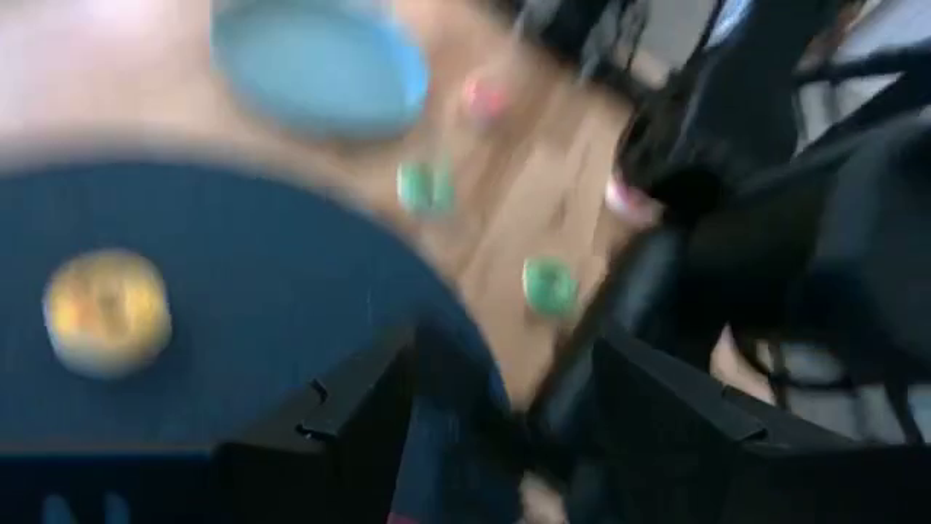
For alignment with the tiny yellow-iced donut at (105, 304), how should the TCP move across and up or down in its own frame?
20.1 centimetres to the left / 4.7 centimetres down
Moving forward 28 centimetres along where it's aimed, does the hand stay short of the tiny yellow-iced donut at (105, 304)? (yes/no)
no
